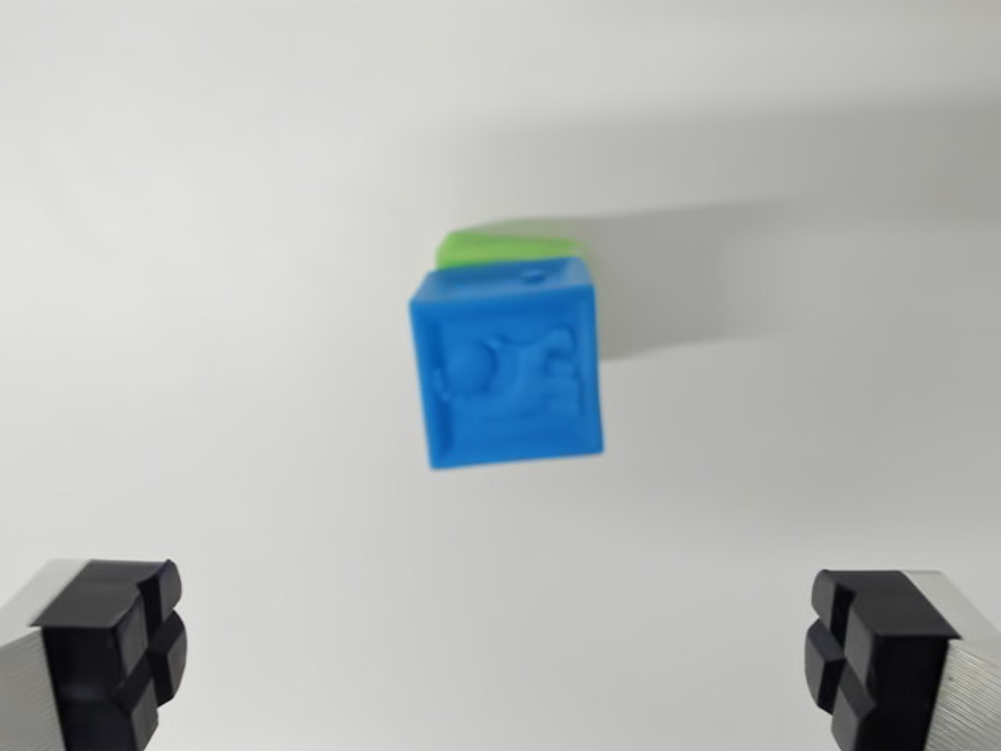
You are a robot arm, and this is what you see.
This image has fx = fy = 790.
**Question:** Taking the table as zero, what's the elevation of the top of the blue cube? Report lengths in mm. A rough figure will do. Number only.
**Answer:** 103

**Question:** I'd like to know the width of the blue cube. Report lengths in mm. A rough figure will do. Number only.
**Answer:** 52

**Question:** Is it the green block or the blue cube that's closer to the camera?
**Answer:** blue cube

